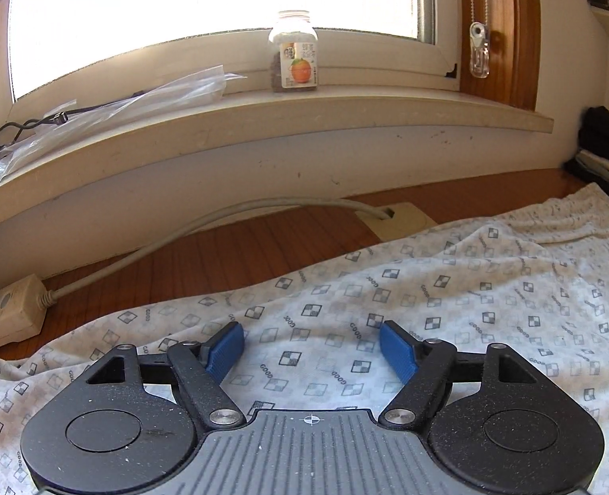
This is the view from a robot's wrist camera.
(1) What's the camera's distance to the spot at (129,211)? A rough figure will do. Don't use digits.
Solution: Nine inches.
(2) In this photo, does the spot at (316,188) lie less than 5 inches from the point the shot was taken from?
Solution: No.
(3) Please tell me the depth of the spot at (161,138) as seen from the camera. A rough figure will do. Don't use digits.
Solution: Seven inches.
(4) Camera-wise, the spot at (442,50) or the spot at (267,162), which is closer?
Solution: The spot at (267,162).
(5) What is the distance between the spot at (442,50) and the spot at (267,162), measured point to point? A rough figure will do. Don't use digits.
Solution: Fourteen inches.
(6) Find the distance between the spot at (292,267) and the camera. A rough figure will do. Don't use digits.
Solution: Nine inches.
